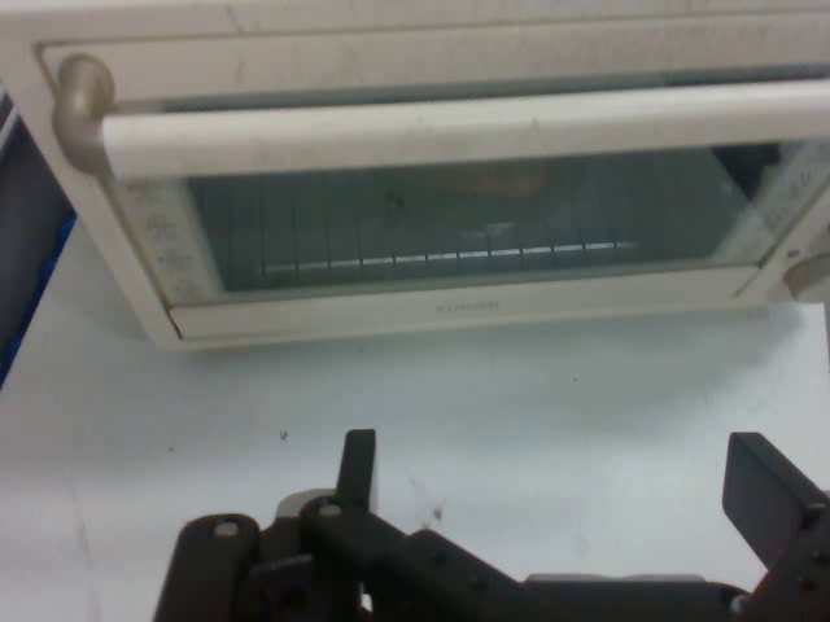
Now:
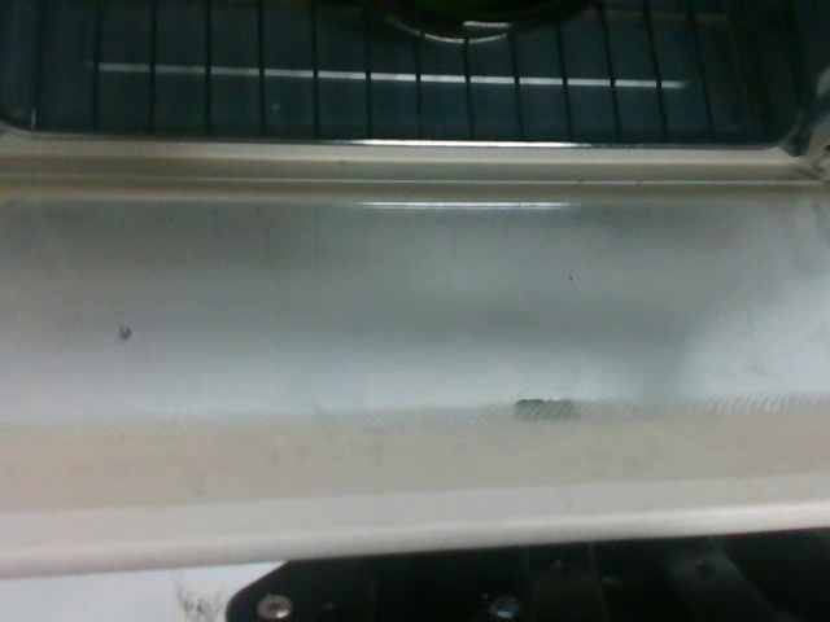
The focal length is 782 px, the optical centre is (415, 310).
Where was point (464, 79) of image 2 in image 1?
[487, 253]
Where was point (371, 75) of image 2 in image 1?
[428, 256]
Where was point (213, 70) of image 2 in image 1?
[332, 263]
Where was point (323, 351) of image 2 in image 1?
[412, 435]
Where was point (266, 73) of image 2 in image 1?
[364, 262]
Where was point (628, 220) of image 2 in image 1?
[610, 334]
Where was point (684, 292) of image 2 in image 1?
[654, 379]
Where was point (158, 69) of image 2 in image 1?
[300, 266]
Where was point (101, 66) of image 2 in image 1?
[268, 268]
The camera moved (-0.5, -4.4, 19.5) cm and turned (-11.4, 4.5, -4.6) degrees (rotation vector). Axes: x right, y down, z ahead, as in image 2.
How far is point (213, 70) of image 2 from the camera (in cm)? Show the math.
In image 1: (332, 263)
Lens distortion: small
Without the rotation = (332, 263) rotated by (11.4, -4.5, 4.6) degrees = (276, 92)
Shift in x = 276 - 213 = 63 px
Pixels from centre = 276 - 415 = -139 px
Depth = (focal length * move right - pixels from centre * move ahead) / shift = (782 * (-0.5) - (-139) * 19.5) / 63 = (-391 - (-2710.5)) / 63 = 2319.5 / 63 = 36.8 cm
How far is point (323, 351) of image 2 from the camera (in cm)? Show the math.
In image 1: (412, 435)
Lens distortion: small
Without the rotation = (412, 435) rotated by (11.4, -4.5, 4.6) degrees = (347, 275)
Shift in y = 275 - 351 = -76 px
Pixels from centre = 275 - 310 = -35 px
Depth = (focal length * move down - pixels from centre * move ahead) / shift = (782 * (-4.4) - (-35) * 19.5) / (-76) = (-3440.8 - (-682.5)) / (-76) = -2758.3 / (-76) = 36.3 cm
